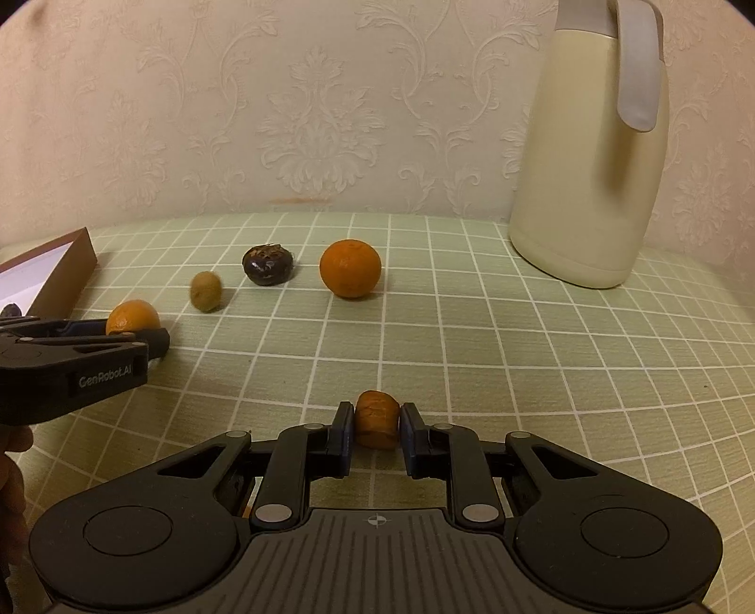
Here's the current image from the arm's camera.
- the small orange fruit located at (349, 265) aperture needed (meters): 0.04
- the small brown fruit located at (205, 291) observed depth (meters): 0.23
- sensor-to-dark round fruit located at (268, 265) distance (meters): 0.26
